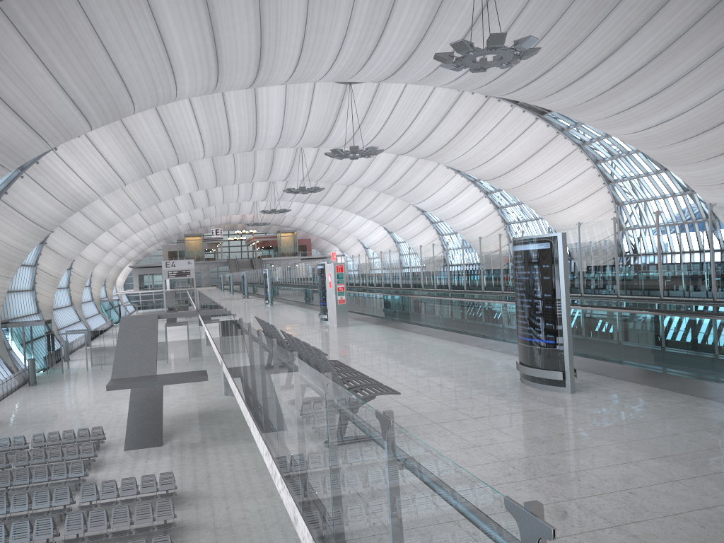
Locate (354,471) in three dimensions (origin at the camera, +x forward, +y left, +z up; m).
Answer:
(2.71, 0.03, -0.87)

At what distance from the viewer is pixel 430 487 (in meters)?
1.85

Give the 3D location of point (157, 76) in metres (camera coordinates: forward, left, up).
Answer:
(27.28, 8.91, 8.47)

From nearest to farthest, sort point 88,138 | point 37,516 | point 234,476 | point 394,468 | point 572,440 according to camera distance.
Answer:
point 394,468 < point 572,440 < point 37,516 < point 234,476 < point 88,138

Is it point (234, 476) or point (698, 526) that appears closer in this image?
point (698, 526)

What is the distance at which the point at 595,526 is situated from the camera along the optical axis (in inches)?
145

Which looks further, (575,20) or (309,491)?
(575,20)

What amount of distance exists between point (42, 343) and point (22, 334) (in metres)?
1.56

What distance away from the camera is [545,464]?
4.85 m

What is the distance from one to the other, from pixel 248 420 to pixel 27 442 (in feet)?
78.3

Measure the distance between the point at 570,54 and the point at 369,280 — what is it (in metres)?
16.8

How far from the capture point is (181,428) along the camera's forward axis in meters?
27.9

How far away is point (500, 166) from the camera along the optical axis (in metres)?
52.3

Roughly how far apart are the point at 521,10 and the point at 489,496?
30.5 meters

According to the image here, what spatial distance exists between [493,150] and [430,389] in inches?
1774

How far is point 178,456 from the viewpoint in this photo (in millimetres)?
23419

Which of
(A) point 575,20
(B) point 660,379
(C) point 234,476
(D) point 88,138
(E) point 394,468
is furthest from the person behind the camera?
(D) point 88,138

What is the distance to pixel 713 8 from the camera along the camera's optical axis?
94.5ft

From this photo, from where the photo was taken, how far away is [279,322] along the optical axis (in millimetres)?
20909

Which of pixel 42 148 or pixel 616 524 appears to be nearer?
pixel 616 524

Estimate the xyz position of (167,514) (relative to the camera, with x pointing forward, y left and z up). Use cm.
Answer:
(1616, 502, -626)

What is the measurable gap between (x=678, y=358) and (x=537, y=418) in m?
2.12

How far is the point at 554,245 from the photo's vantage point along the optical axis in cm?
736
